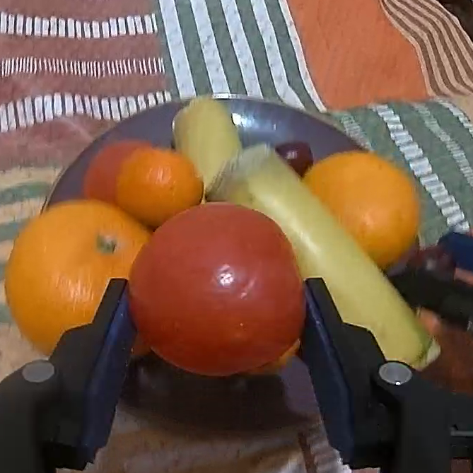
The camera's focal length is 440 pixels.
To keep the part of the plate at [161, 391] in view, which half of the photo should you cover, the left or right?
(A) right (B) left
(A)
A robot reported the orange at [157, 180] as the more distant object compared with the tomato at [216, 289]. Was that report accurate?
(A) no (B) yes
(B)
